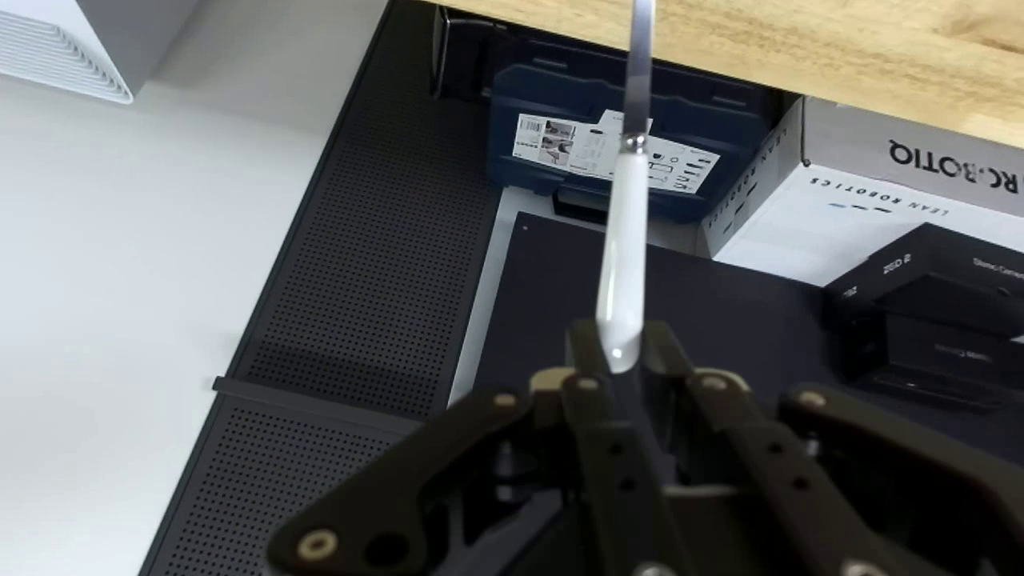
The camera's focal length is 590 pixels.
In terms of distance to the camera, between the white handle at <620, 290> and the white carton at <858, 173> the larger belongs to the white carton.
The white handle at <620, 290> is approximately 1.1 centimeters in width.
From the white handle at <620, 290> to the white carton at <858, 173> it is 68.4 centimeters.
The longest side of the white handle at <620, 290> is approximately 5.9 centimeters.
